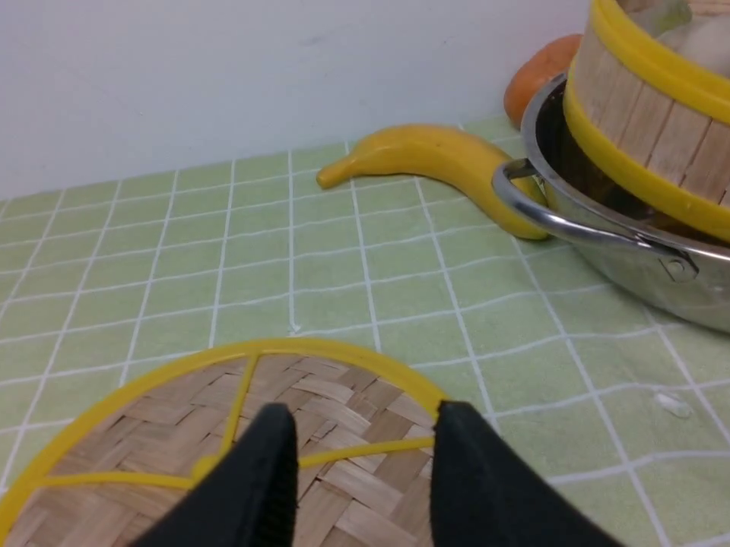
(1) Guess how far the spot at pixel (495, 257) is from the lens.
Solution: The camera is 41.3 cm from the spot at pixel (495, 257).
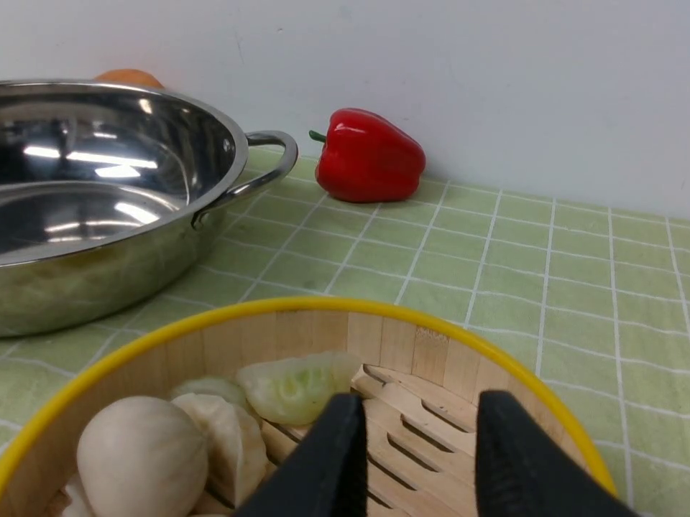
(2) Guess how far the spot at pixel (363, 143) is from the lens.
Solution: The camera is 51.9 cm from the spot at pixel (363, 143).
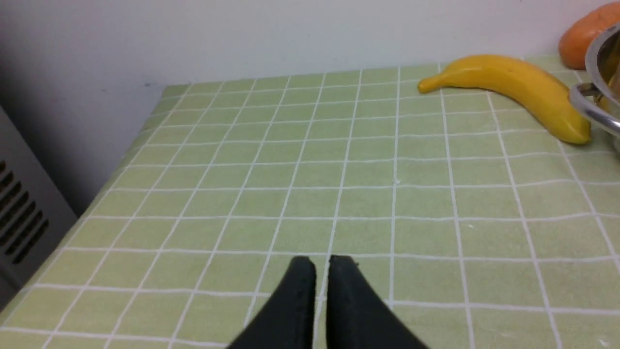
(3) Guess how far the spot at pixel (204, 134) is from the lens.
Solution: The camera is 47.5 cm from the spot at pixel (204, 134).
